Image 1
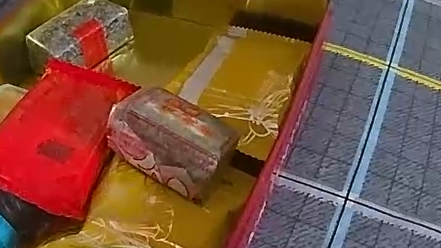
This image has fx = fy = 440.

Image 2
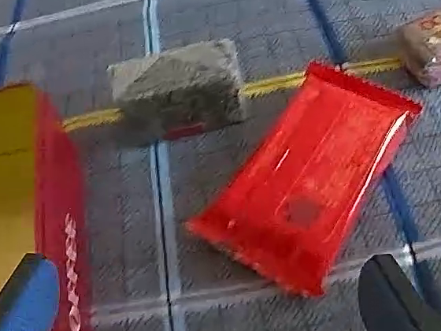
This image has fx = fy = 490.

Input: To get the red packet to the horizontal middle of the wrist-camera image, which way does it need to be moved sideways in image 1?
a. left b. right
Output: b. right
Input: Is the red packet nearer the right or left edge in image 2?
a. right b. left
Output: a. right
